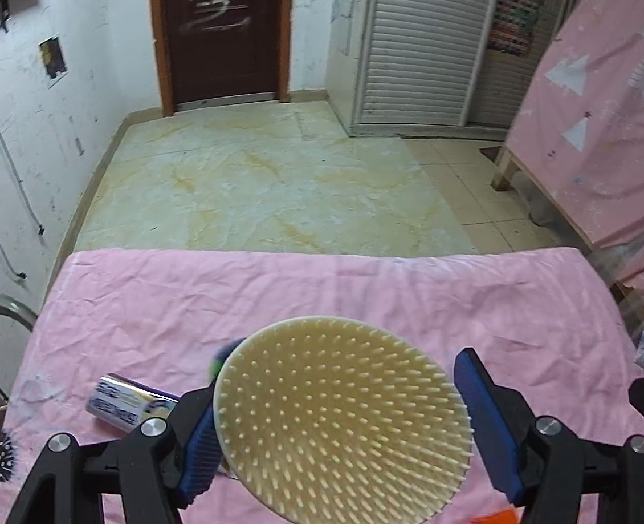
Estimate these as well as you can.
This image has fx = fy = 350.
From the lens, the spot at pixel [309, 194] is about 1.599 metres away.
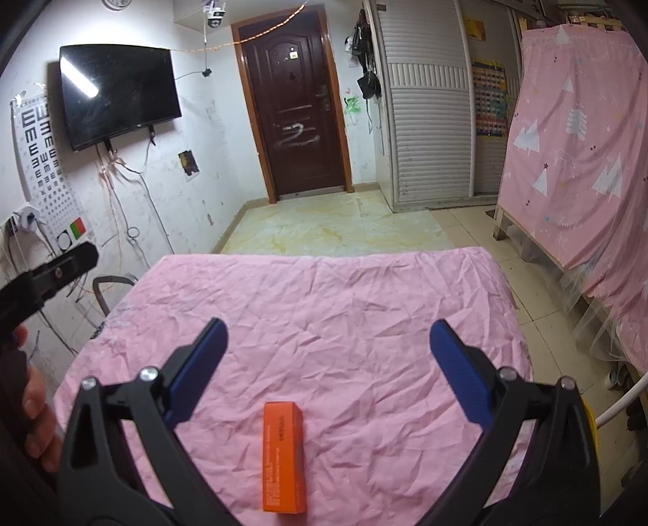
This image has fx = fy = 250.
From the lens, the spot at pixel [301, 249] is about 1.809 metres away.
